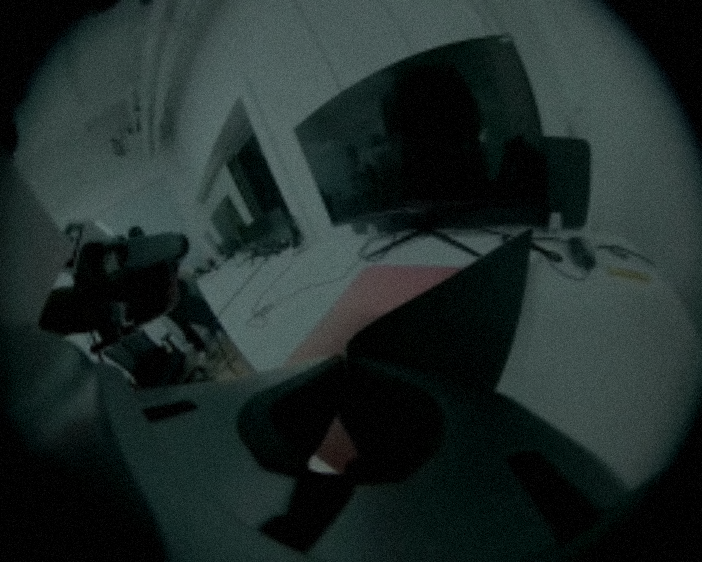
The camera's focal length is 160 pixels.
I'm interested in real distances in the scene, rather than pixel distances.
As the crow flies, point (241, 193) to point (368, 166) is 163.0 cm.
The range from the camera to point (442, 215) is 47.2 cm.
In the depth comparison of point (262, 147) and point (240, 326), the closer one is point (240, 326).
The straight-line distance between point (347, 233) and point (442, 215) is 49.0 cm.
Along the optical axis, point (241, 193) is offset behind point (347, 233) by 57.0 cm.
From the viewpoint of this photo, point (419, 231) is 49.2 cm away.
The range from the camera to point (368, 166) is 39.7 cm.
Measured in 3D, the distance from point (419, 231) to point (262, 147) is 97.9 cm.
